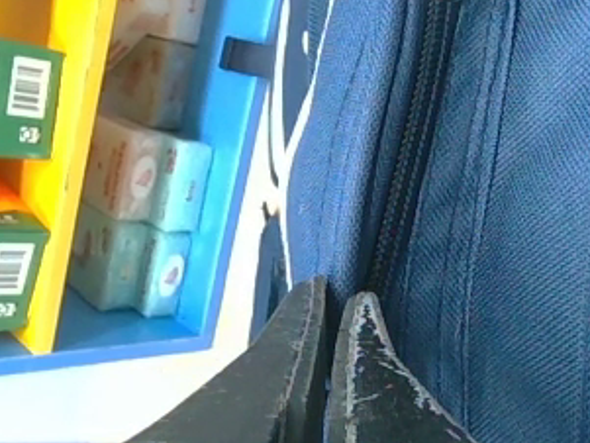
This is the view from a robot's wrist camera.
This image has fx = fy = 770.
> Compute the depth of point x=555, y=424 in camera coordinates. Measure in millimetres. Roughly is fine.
135 millimetres
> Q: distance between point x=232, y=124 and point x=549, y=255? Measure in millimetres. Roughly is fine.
459 millimetres
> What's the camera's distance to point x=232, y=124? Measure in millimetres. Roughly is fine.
581 millimetres
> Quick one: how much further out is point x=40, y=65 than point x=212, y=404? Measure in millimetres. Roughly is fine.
395 millimetres
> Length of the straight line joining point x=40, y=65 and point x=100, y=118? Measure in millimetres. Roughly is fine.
114 millimetres
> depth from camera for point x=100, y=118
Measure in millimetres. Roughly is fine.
597 millimetres
